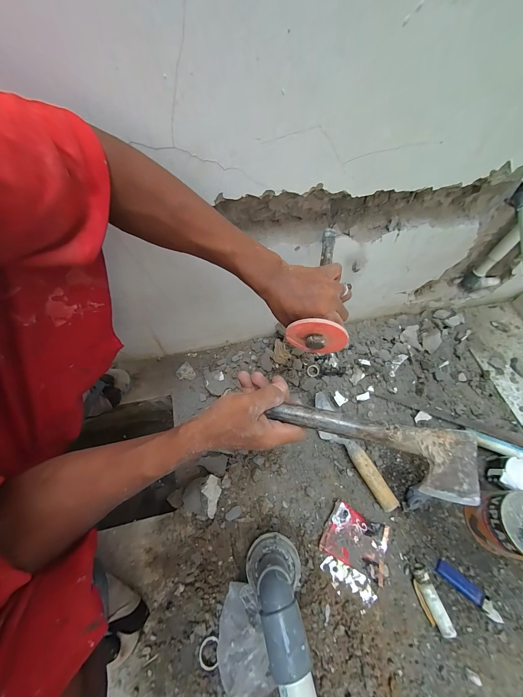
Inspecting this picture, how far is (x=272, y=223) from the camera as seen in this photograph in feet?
1.448

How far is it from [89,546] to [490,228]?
0.852 meters

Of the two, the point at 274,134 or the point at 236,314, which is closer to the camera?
the point at 274,134

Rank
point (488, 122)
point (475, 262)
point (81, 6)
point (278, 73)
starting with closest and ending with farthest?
point (81, 6)
point (278, 73)
point (488, 122)
point (475, 262)

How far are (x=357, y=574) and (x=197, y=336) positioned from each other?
53.7 cm

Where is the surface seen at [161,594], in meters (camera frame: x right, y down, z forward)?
(-0.164, 0.404, 0.428)

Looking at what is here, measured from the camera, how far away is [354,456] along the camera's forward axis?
0.502 metres

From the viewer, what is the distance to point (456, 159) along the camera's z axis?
1.187 ft

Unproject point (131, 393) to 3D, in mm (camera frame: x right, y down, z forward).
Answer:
(-298, 104, 598)

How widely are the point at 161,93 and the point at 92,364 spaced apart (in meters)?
0.306

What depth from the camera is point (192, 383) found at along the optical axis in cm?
61.6

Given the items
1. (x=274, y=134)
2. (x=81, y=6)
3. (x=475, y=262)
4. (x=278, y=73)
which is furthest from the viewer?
(x=475, y=262)

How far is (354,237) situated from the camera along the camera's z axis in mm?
450

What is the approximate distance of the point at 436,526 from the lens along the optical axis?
1.590ft

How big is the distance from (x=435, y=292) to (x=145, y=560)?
2.792 ft

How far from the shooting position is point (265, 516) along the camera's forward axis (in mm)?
497

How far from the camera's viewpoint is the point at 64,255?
0.734 feet

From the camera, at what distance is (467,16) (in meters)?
0.251

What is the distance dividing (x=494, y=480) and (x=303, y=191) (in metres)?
0.624

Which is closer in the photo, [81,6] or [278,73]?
[81,6]

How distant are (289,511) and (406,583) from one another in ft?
0.717

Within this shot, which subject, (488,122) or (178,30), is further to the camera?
(488,122)

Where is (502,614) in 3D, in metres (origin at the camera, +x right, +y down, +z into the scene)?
(0.392, 0.433, 0.425)
